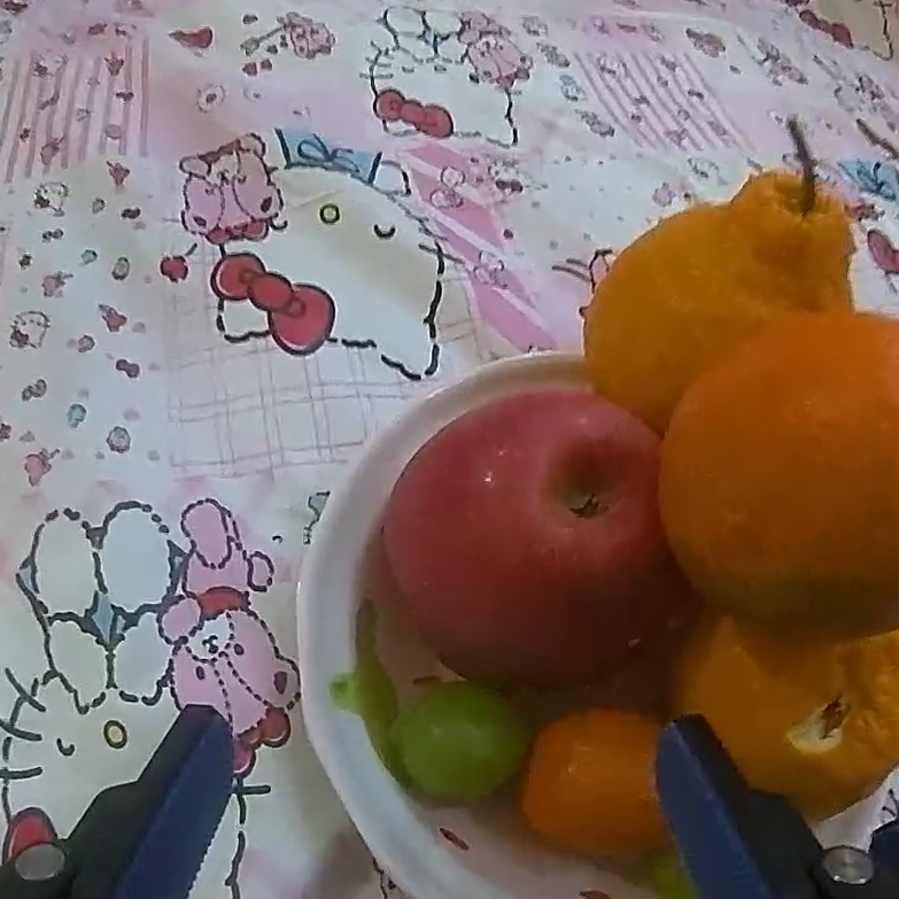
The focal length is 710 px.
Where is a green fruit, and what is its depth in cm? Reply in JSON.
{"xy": [459, 742], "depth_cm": 17.3}
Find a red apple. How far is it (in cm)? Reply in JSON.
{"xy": [529, 565], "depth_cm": 15.9}
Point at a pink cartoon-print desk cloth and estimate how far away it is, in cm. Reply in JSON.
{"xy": [255, 171], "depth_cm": 27.2}
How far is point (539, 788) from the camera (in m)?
0.171
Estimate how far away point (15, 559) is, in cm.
19.4
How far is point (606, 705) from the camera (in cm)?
18.2
